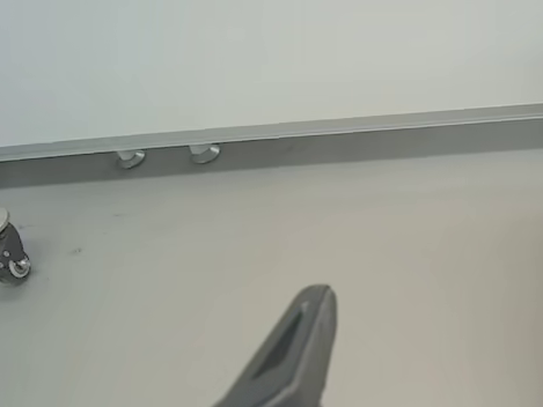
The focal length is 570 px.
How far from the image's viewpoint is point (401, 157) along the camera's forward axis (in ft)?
2.345

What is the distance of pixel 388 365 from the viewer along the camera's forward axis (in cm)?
50.9

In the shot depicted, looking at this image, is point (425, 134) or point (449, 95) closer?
point (449, 95)

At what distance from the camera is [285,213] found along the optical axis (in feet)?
2.288

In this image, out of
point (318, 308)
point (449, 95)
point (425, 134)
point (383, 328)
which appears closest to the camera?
point (318, 308)

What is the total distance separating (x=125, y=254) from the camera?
0.717m

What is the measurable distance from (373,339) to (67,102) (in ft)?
1.444

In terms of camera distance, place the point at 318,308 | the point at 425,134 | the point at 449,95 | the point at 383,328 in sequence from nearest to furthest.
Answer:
1. the point at 318,308
2. the point at 383,328
3. the point at 449,95
4. the point at 425,134

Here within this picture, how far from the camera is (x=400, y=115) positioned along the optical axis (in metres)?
0.652

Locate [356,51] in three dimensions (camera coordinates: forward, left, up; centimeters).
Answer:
(60.8, -8.9, 15.9)

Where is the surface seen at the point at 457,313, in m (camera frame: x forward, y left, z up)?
(0.526, -0.179, -0.108)

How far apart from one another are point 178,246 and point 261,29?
10.33 inches

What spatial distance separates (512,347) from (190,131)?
447 millimetres

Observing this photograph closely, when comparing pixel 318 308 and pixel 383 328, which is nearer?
pixel 318 308

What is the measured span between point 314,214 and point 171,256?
167mm

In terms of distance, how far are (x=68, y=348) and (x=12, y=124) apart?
0.932 feet

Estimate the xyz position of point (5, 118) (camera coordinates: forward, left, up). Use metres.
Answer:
(0.760, 0.296, 0.095)

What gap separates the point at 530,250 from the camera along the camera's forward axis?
553mm

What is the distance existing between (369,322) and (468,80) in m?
0.284

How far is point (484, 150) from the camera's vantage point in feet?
2.233

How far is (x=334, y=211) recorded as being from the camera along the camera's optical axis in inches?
26.69

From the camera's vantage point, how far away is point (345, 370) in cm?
51.9
